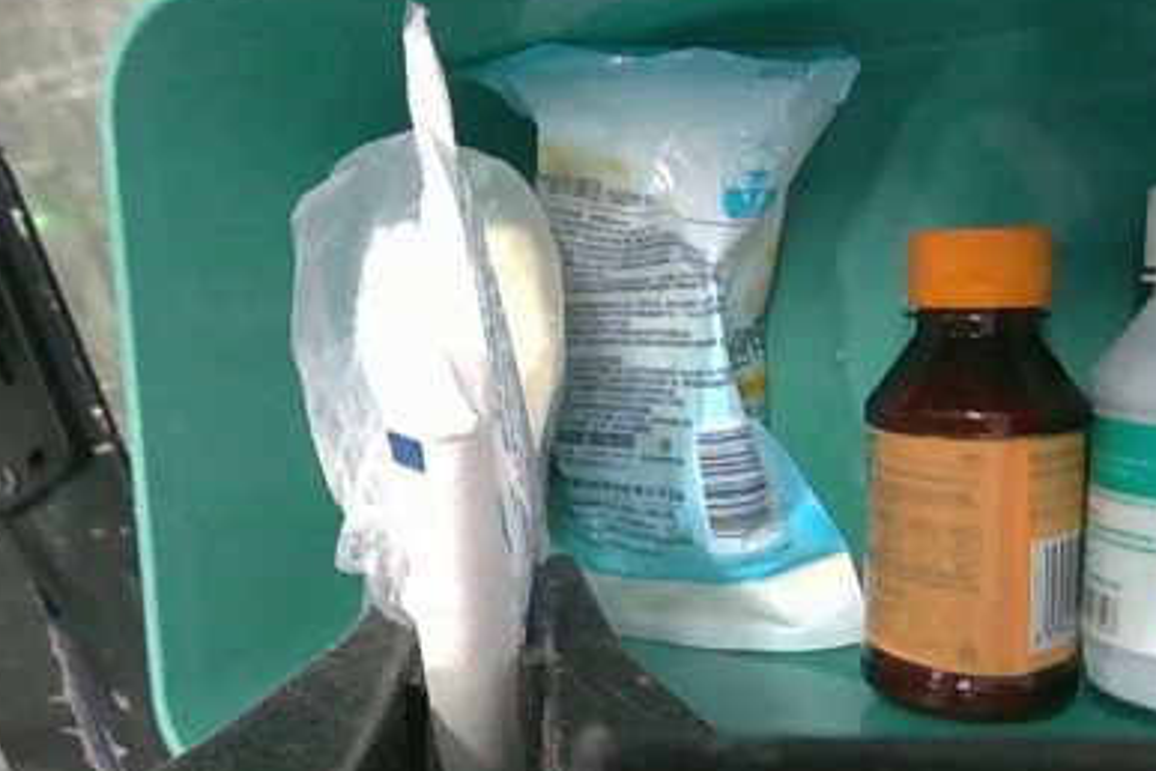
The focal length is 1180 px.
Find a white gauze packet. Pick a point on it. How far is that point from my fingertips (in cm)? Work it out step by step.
Where the fingertips would meet: at (523, 558), depth ~ 14.9 cm
White gauze packet: at (688, 515), depth ~ 27.0 cm
Forward = object depth - fingertip depth = 27.0 - 14.9 = 12.1 cm
Right of the fingertips ~ 3.5 cm
Down from the fingertips ~ 0.4 cm
Total distance = sqrt(forward**2 + right**2 + down**2) = sqrt(12.1**2 + 3.5**2 + 0.4**2) = 12.6 cm
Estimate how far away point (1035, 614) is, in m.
0.232
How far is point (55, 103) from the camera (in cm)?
40.0
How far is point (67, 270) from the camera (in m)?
0.408
